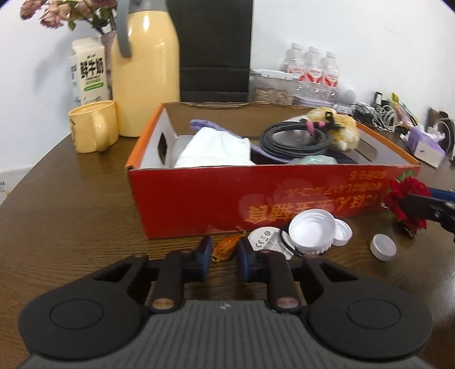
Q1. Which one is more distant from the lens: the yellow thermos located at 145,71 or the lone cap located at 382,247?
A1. the yellow thermos

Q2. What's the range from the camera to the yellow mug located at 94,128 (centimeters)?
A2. 27.3 centimeters

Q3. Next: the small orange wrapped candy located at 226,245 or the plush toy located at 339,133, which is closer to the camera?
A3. the small orange wrapped candy

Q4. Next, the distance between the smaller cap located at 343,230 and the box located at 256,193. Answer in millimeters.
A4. 98 millimeters

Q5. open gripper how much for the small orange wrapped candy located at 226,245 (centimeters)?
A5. 1.4 centimeters

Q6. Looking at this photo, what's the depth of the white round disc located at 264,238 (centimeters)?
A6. 17.1 centimeters

